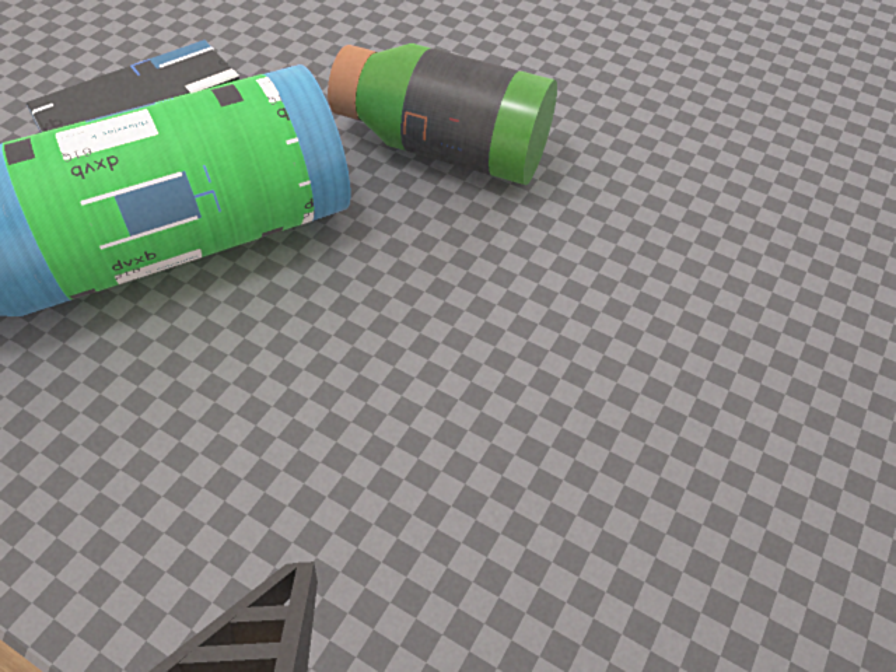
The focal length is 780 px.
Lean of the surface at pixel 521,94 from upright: 74 degrees
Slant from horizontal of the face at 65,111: 0 degrees
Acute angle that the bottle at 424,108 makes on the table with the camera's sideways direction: 22 degrees
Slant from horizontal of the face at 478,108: 43 degrees
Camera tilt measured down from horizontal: 53 degrees
